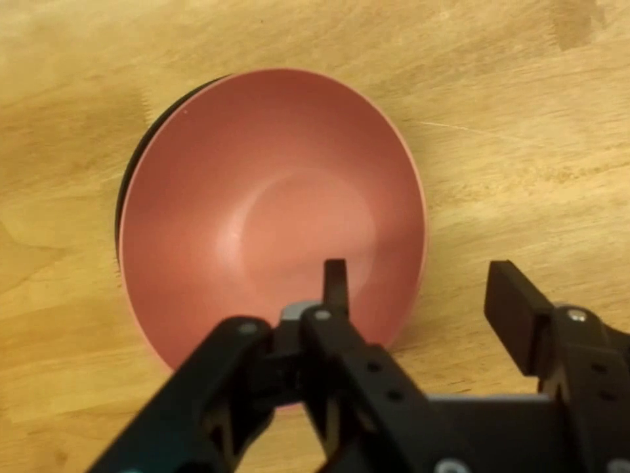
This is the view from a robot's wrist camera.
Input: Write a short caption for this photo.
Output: A black gripper reaches over a pinkish-red bowl on a wooden surface.
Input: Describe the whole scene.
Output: A round, pinkish-red bowl sits on a light wooden surface, with the dark edge of something black showing beneath it on the left. Black gripper parts extend in from the bottom, partly covering the bowl. The bowl looks empty where its inside can be seen.
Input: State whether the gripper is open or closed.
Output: It is open.
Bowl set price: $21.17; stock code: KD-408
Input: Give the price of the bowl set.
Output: $21.17
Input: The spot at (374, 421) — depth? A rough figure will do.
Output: About 0.08 meters
